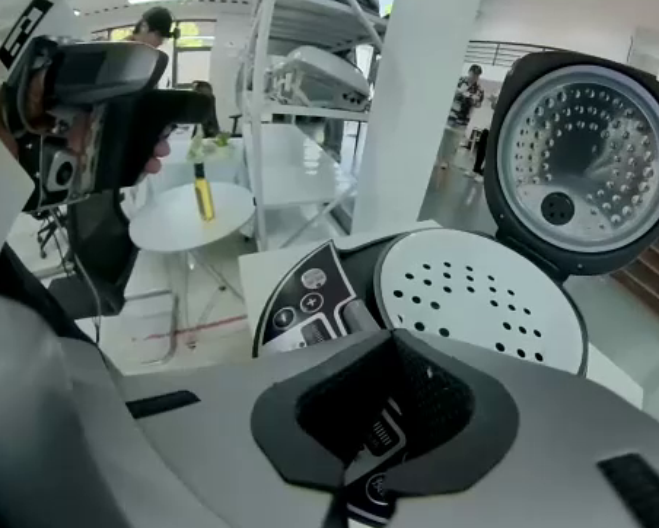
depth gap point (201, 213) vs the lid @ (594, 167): 65 centimetres
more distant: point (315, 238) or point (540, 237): point (315, 238)
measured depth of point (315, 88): 72 centimetres
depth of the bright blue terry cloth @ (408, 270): bright blue terry cloth not visible
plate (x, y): (483, 298)
